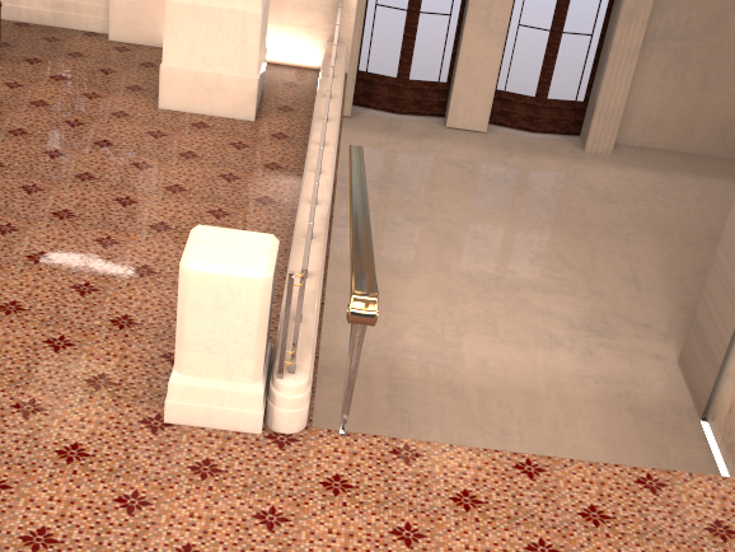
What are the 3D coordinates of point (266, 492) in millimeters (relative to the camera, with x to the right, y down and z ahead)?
(-427, 915, 4673)

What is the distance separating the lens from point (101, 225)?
6532 mm

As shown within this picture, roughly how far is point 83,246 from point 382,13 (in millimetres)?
10968

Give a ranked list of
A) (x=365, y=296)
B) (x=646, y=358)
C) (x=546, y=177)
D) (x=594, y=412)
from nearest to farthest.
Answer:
(x=365, y=296)
(x=594, y=412)
(x=646, y=358)
(x=546, y=177)

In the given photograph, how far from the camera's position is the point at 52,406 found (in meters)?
4.99

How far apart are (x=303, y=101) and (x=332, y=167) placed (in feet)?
5.89

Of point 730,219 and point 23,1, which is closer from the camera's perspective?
point 23,1

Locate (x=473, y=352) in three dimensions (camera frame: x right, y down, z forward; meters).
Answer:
(1.10, 0.80, 11.55)

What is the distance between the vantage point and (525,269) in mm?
13352

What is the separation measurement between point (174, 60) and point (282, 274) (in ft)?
8.06

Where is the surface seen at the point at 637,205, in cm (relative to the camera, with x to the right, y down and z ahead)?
(370, -96, 1547)

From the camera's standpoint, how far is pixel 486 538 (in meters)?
4.61

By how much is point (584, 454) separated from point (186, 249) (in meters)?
6.40

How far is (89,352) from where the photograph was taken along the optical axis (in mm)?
5393

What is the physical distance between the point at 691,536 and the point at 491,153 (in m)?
11.9

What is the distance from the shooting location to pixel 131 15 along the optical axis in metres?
9.24

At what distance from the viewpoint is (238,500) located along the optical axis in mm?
4606

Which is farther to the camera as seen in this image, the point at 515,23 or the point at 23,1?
the point at 515,23

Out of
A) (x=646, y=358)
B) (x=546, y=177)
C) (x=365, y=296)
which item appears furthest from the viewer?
(x=546, y=177)

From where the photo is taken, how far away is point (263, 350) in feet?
16.0

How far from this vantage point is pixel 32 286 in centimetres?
585

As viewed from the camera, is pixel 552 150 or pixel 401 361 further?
pixel 552 150

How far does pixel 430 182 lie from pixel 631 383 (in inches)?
188
